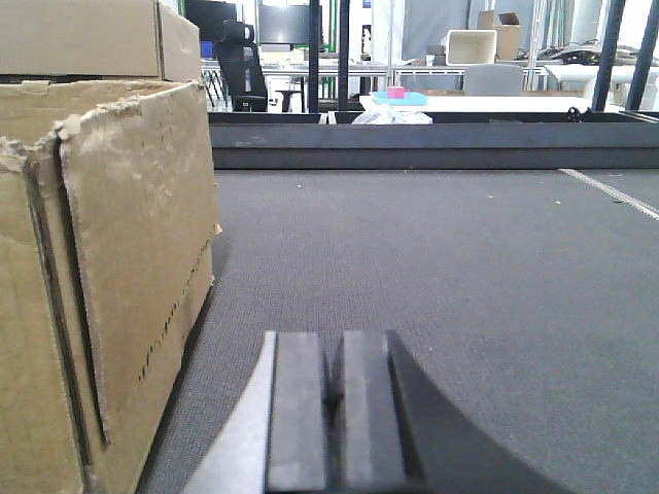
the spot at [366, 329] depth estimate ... 432mm
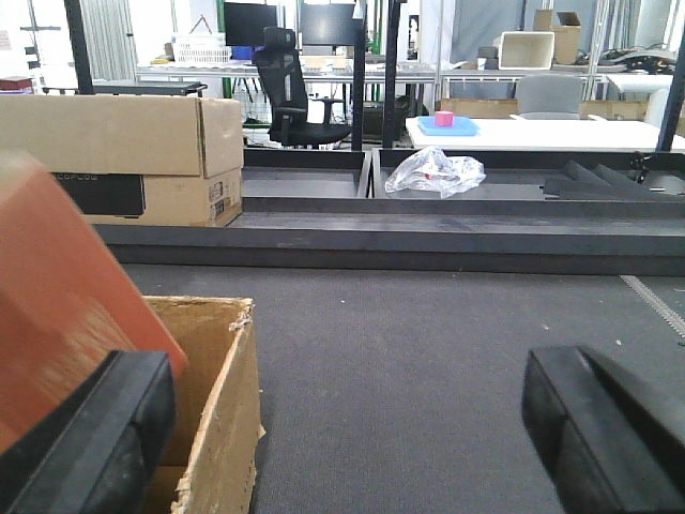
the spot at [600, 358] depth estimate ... 99mm
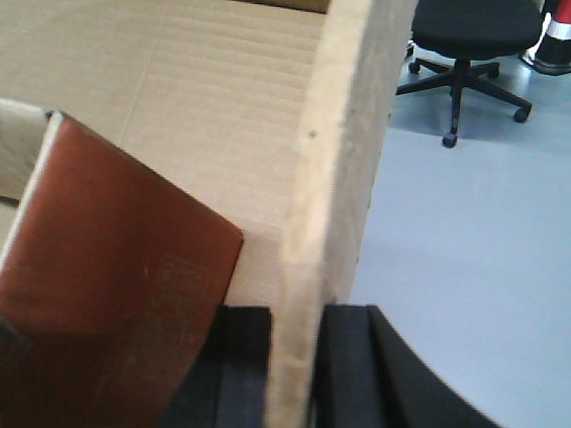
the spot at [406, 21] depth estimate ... 178mm
